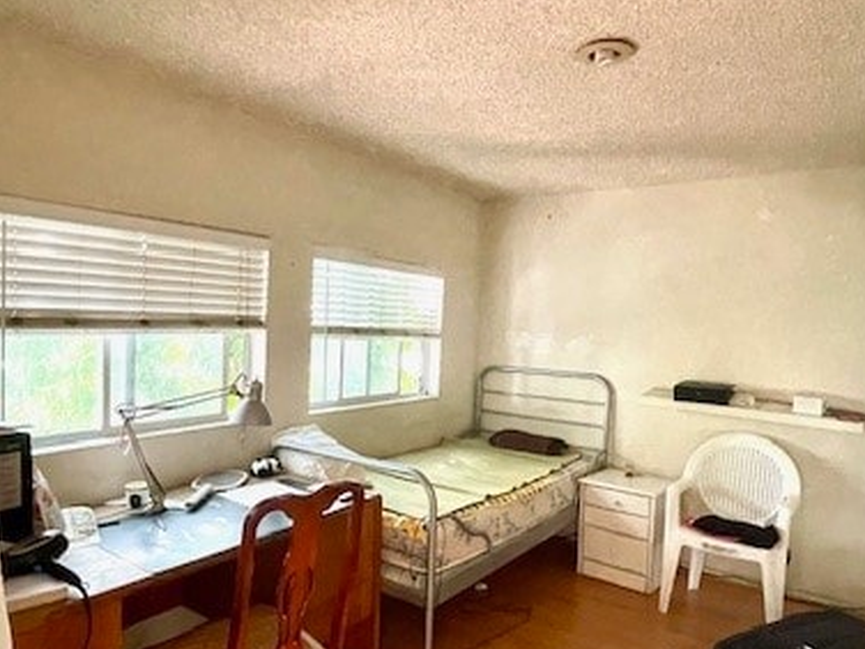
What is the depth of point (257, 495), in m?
2.300
